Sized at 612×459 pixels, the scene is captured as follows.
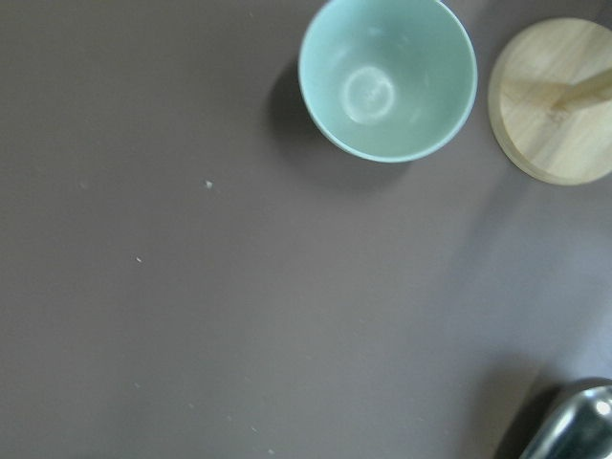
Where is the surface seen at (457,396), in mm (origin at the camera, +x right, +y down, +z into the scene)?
(132, 147, 387)

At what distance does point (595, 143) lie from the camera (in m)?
0.394

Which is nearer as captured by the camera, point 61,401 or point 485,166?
point 61,401

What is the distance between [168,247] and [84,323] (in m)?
0.089

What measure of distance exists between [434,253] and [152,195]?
0.798 feet

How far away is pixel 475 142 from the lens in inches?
15.43

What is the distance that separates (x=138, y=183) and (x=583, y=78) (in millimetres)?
398

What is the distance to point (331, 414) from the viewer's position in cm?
37.4

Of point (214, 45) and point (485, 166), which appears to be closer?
point (214, 45)

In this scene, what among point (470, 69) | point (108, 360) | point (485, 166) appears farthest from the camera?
point (485, 166)

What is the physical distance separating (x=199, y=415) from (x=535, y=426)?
0.966ft

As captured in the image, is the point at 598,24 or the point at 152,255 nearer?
the point at 152,255

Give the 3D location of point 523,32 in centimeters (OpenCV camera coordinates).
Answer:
(19.3, -17.5, 39.3)

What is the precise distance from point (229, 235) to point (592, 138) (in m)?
0.332

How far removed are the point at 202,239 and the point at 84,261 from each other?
0.306 ft

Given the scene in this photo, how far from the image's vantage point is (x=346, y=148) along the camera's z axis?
1.055 ft

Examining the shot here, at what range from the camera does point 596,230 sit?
404 millimetres

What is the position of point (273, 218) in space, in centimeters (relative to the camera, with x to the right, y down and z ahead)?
(-2.8, -0.8, 37.0)

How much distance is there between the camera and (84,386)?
35.1 cm

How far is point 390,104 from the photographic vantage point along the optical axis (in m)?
0.370

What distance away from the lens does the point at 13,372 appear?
1.132 ft

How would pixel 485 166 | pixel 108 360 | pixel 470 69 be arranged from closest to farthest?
pixel 470 69 → pixel 108 360 → pixel 485 166

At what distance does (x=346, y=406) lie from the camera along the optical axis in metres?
0.376
